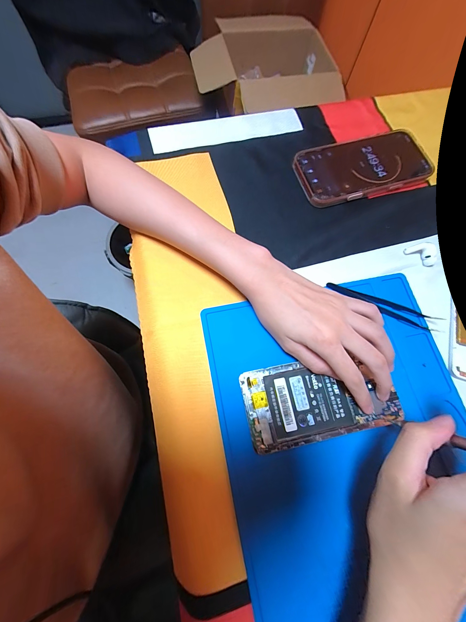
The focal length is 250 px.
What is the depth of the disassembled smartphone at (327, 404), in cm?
23.1
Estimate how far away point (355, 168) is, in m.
0.309
